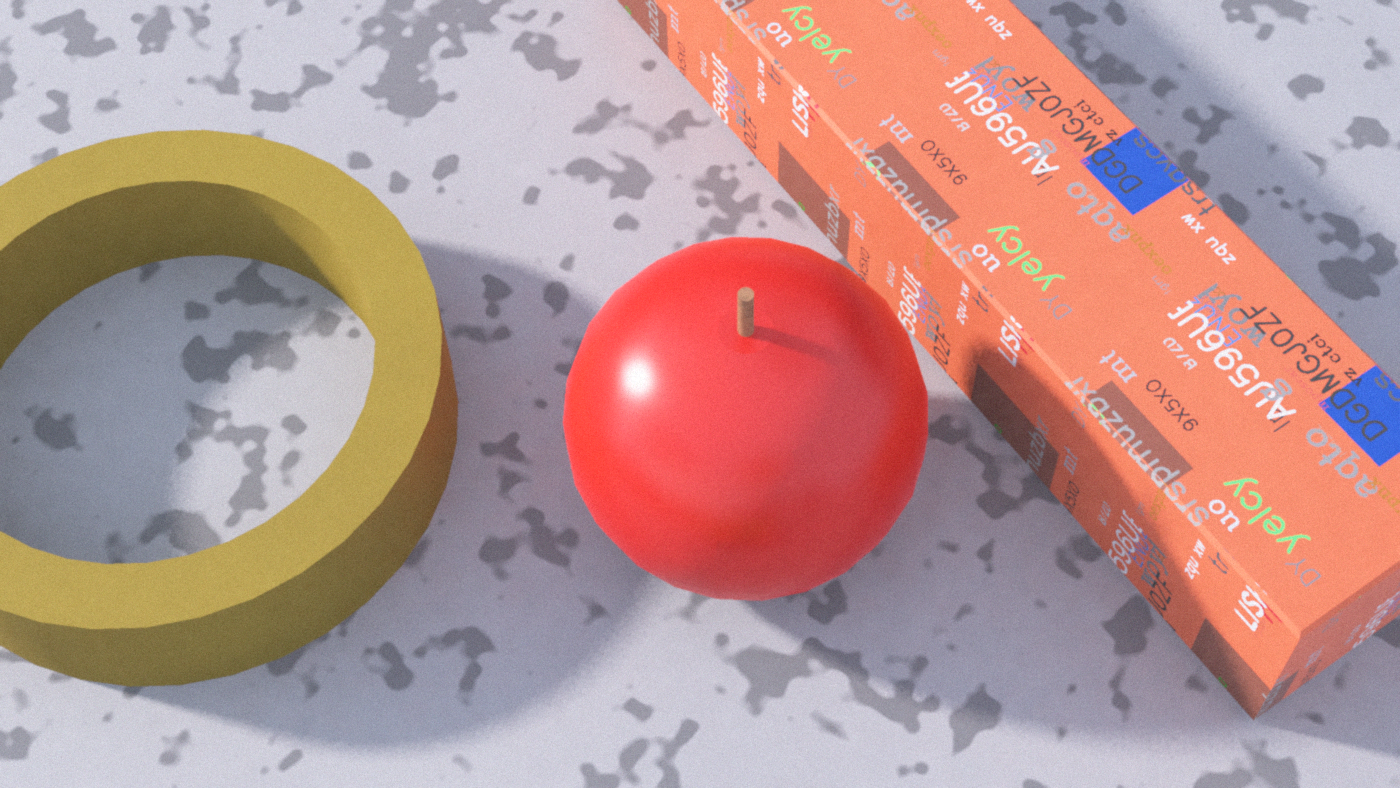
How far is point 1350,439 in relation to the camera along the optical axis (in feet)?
1.100

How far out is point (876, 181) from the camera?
36.4cm

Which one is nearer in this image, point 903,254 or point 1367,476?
point 1367,476

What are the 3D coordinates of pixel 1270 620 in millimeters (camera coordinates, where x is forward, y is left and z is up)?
(324, -88, -35)

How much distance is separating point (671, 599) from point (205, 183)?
112 millimetres

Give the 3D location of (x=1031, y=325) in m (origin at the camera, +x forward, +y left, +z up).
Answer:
(0.347, -0.055, 0.011)

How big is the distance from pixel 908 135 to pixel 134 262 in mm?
147

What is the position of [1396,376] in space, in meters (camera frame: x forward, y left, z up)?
(0.381, -0.126, 0.003)

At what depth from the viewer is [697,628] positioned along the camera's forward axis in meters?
0.359

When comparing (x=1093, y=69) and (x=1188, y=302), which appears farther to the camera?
(x=1093, y=69)

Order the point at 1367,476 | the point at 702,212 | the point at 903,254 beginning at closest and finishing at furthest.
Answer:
the point at 1367,476 < the point at 903,254 < the point at 702,212

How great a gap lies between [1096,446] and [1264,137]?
97 millimetres

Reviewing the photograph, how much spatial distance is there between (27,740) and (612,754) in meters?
0.098

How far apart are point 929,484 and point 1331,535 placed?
73 millimetres

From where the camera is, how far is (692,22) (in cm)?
39.9

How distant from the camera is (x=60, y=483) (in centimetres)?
37.5

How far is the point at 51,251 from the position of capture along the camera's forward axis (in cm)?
38.2

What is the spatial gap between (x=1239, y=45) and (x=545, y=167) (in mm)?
140

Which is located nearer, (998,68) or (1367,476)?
(1367,476)

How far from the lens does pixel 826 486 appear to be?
322 millimetres

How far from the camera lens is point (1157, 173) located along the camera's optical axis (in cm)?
36.2

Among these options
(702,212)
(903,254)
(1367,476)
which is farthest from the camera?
(702,212)

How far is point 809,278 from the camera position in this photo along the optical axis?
1.089 ft
